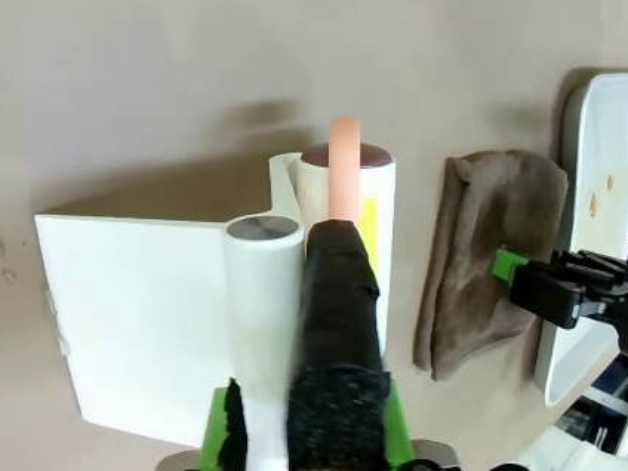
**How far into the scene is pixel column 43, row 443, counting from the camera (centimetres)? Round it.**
It's 22 centimetres away.

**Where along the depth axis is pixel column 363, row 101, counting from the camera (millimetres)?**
Roughly 291 millimetres.

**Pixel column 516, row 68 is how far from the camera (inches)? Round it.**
About 15 inches from the camera.

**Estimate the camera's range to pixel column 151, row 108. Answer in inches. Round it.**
About 8 inches from the camera.

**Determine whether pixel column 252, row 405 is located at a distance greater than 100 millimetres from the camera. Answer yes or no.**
Yes.

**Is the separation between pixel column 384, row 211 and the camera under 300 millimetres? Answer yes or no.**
Yes.

